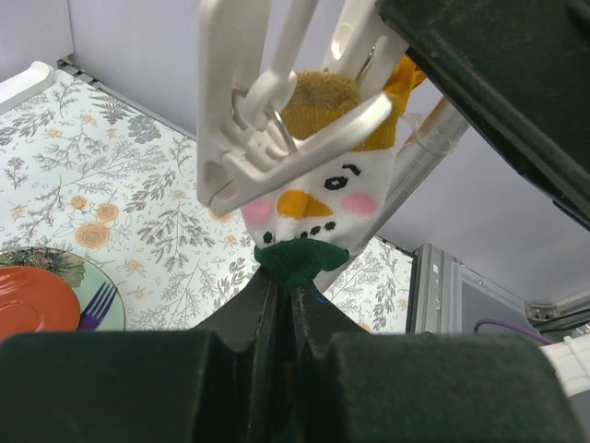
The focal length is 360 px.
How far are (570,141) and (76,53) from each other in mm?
769

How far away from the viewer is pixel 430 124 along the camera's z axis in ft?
0.620

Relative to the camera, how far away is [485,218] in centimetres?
61.1

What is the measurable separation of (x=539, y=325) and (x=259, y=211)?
31.08 inches

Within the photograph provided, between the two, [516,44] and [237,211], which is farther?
[237,211]

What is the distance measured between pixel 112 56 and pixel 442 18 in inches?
26.92

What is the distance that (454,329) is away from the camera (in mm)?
612

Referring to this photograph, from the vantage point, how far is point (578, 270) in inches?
24.60

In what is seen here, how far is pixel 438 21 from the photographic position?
76 mm

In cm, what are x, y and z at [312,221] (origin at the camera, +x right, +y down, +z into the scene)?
(0.8, -0.1, 11.4)

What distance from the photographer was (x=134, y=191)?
0.528 m

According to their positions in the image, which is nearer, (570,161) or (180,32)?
(570,161)

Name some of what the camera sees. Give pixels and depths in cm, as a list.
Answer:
- clip (267,138): 10.3 cm
- snowman-faced sock (318,197): 11.2 cm

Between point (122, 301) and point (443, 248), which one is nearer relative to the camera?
point (122, 301)

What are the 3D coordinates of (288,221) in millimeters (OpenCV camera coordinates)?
(0, -1, 113)

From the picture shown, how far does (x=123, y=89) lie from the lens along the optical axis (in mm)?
657

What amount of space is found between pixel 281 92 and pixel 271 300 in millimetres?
58

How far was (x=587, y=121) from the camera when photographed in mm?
77
